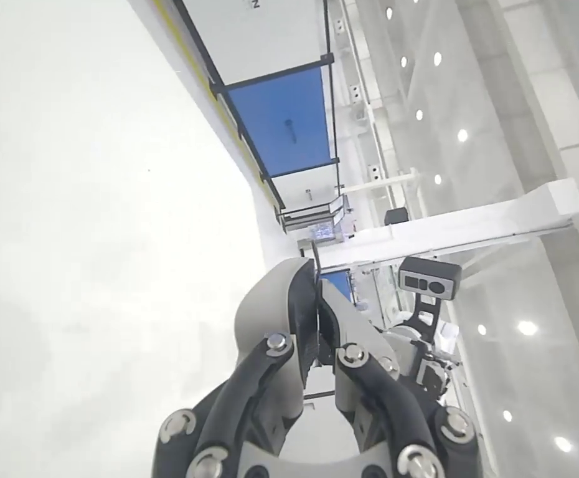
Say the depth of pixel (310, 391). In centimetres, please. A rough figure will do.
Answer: 110 centimetres
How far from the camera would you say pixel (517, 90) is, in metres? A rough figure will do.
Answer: 3.18 metres
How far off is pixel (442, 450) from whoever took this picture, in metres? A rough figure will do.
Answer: 0.06 metres
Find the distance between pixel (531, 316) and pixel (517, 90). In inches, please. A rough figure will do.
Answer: 104 inches
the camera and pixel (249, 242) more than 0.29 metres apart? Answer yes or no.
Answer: yes
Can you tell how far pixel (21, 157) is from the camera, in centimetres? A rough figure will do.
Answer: 20 centimetres
